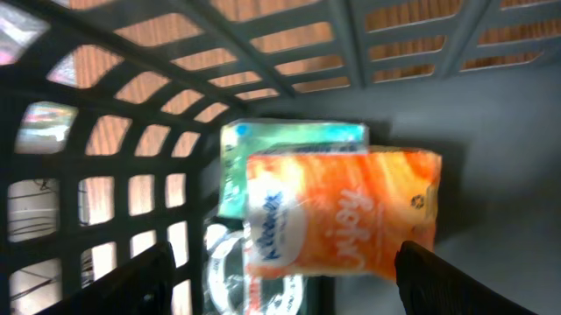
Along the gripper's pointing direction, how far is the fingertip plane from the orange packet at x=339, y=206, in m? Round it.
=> 0.02 m
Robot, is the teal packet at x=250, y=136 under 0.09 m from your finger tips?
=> Yes
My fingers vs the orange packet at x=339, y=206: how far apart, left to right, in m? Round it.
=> 0.02 m to the right
